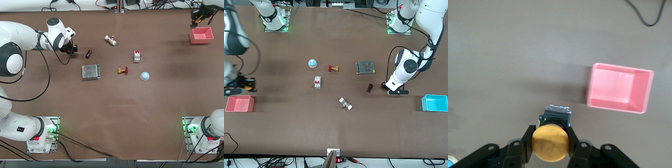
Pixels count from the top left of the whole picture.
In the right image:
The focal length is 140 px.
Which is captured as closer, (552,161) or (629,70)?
(552,161)

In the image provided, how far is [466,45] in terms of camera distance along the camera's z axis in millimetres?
383

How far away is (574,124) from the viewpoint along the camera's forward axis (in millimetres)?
412

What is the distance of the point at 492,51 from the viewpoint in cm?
38.6

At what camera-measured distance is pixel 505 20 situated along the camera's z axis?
37.7cm

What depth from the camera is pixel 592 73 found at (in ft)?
1.290

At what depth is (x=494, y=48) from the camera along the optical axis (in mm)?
385

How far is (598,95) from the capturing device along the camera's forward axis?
402 mm

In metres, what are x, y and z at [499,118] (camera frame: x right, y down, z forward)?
(-0.185, 0.102, 0.408)

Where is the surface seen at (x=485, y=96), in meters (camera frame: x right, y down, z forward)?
(-0.224, 0.034, 0.400)

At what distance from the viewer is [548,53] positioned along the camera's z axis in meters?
0.388

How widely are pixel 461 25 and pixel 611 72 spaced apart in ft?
1.467

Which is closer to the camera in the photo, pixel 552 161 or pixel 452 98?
pixel 552 161

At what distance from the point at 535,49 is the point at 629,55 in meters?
0.271

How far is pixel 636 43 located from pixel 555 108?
0.330 meters

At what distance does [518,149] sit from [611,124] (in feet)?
1.195

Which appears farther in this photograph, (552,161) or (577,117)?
(577,117)

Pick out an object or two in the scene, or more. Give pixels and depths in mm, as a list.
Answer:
- orange-yellow cap (550, 143): 130 mm
- pink box (619, 87): 400 mm
